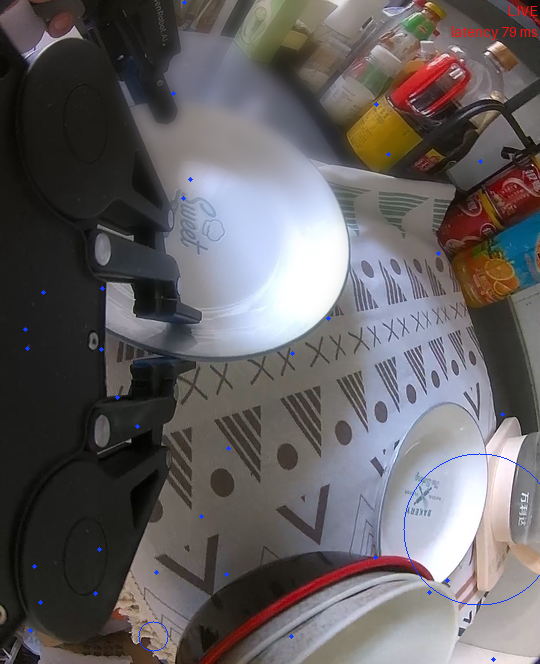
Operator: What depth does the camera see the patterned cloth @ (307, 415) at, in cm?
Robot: 20.2
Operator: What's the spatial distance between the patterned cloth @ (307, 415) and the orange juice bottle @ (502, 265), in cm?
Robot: 29.7
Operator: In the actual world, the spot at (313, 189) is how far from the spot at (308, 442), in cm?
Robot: 17.1
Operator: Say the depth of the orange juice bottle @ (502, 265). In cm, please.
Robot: 27.7
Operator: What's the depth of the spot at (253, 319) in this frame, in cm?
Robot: 16.7
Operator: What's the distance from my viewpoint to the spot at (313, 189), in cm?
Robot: 19.0
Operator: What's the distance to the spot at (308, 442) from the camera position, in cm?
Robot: 19.7
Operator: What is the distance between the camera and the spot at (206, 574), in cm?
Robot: 14.7
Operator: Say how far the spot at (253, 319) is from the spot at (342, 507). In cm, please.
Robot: 14.8
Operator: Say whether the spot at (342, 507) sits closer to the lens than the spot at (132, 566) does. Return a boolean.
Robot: False
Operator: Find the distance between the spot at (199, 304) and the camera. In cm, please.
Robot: 16.7
